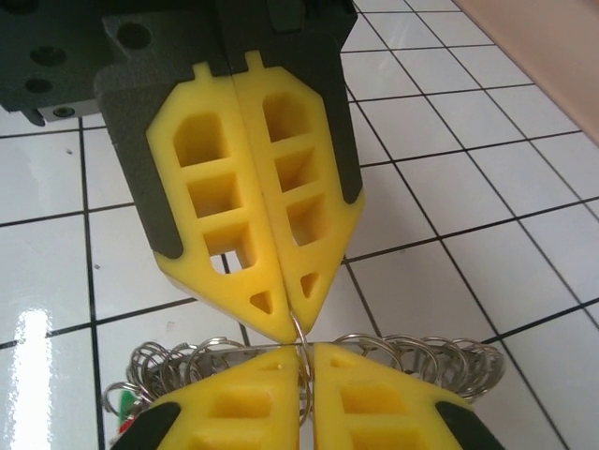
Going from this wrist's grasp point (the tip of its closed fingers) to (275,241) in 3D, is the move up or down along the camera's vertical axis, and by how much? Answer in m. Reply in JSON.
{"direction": "up", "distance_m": 0.032}

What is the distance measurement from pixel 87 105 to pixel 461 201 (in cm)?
35.9

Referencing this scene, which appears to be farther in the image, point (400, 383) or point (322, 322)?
point (322, 322)

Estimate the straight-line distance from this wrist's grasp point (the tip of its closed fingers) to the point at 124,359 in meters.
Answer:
0.205

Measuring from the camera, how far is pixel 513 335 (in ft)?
1.009

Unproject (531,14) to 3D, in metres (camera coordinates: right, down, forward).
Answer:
(0.359, -0.331, 0.566)

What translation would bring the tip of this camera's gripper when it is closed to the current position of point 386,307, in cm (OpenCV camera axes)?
(6.9, 3.0, 21.0)

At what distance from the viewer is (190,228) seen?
0.076 metres

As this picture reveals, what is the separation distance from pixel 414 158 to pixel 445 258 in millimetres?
124

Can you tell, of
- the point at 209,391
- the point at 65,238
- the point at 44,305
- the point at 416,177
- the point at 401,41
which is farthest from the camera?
the point at 401,41

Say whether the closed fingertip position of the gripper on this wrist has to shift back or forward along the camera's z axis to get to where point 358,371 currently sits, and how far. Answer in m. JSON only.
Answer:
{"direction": "back", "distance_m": 0.019}

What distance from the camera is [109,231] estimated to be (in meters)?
0.300

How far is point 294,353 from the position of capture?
0.275 feet

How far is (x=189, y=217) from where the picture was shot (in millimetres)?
76

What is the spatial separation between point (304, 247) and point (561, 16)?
0.657 m

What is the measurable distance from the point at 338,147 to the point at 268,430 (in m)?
0.060

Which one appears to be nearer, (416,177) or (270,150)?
(270,150)

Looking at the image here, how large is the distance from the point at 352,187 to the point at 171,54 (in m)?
0.048

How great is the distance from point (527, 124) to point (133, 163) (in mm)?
540

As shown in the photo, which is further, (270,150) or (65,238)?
(65,238)

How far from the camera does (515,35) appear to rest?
0.594 m

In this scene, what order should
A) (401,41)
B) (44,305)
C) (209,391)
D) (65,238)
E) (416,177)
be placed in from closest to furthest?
(209,391)
(44,305)
(65,238)
(416,177)
(401,41)

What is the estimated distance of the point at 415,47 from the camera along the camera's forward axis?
54.0 centimetres

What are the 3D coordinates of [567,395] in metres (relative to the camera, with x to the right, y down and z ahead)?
(0.210, 0.130, 0.286)

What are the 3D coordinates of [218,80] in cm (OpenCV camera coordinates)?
(-1.7, -3.0, 7.6)

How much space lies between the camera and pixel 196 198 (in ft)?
0.267

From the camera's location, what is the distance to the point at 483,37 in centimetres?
59.5
